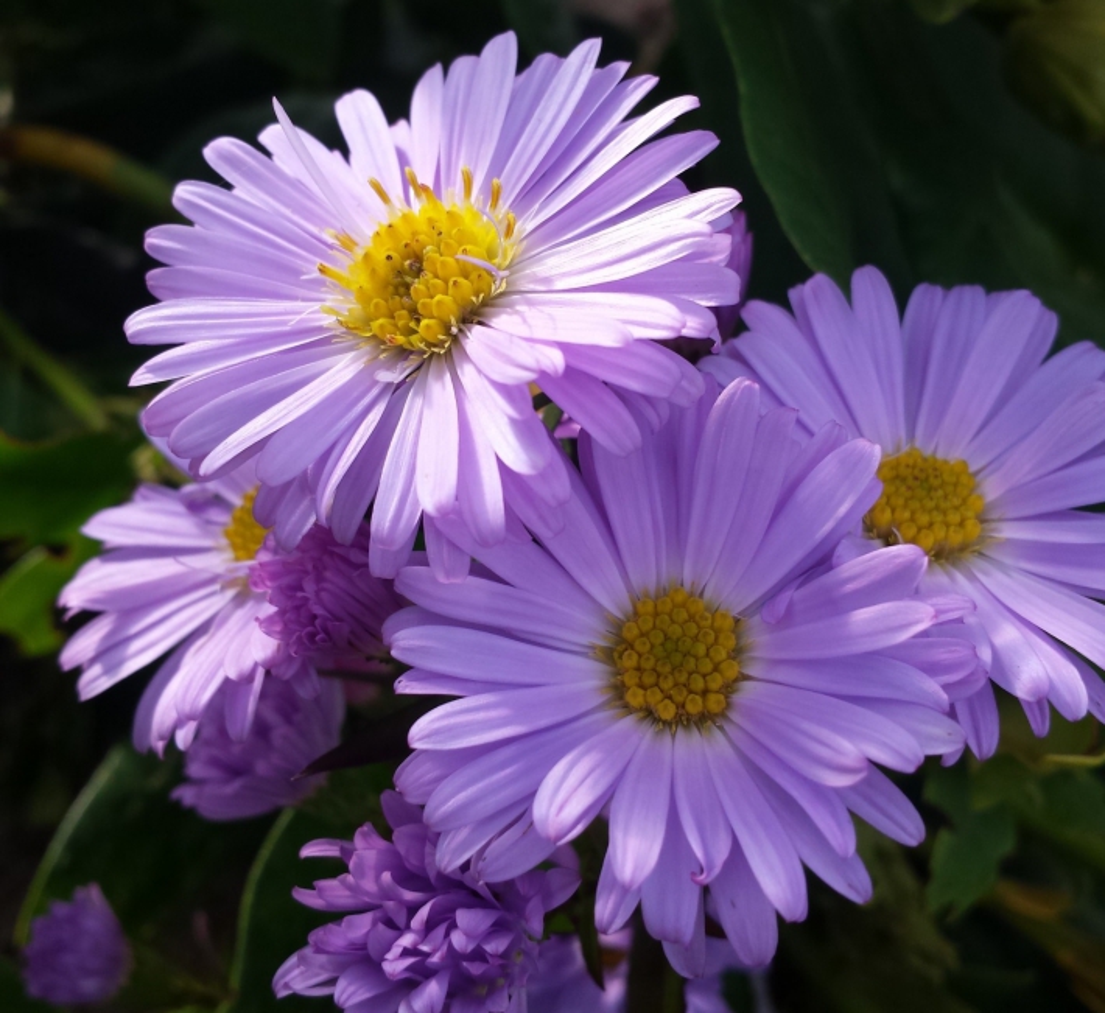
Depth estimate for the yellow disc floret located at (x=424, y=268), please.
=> 94 mm
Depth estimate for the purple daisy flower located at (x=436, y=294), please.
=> 93 mm
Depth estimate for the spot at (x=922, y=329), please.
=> 98 mm
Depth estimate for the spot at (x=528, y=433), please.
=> 79 mm
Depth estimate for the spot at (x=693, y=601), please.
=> 90 mm
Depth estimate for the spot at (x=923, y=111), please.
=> 130 mm
